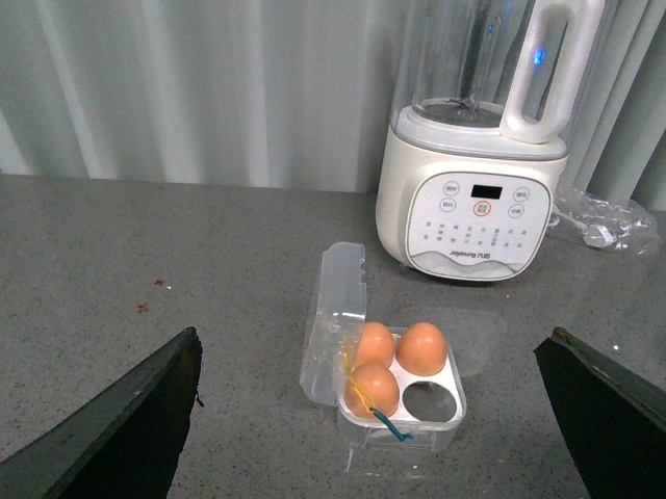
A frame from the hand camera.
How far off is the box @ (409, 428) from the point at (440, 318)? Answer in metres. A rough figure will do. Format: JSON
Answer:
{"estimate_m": 0.18}
